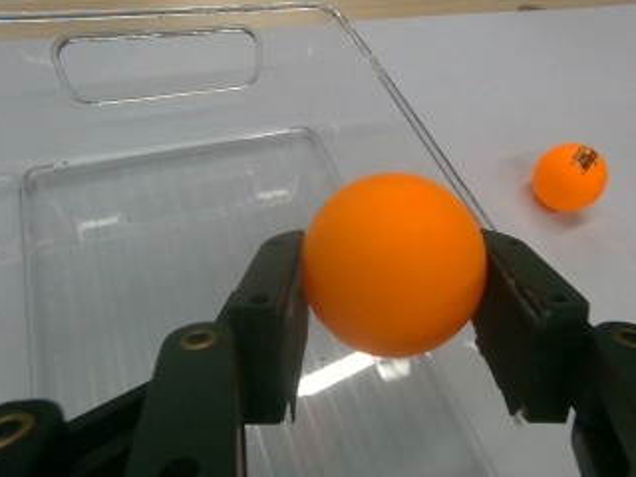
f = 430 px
Along the optical axis, what's the offset from the spot at (438, 318) to the spot at (474, 26)?
Measured from the camera, the spot at (474, 26) sits behind the spot at (438, 318) by 29.1 cm.

Can you measure the spot at (368, 237) to the spot at (573, 197)?
The distance from the spot at (368, 237) to the spot at (573, 197) is 21.1 cm.

Tell me the distance between the spot at (438, 318) and the spot at (396, 152).
The straight-line distance between the spot at (438, 318) and the spot at (396, 152) is 20.7 cm.

Estimate how far from the lens the spot at (281, 448) is.
The distance from the camera to the spot at (281, 448) is 16.7 cm.

whether the spot at (573, 197) is farther from the viewer than the spot at (368, 237)
Reply YES or NO.
YES.

camera to the spot at (396, 152) distance pls
The spot at (396, 152) is at a depth of 26.6 cm.

How far off is the spot at (551, 183) from whoever took this picture?
The camera depth at the spot at (551, 183) is 23.6 cm.

What distance separates the spot at (281, 448) from the spot at (551, 183)?
The spot at (281, 448) and the spot at (551, 183) sit about 19.7 cm from each other.

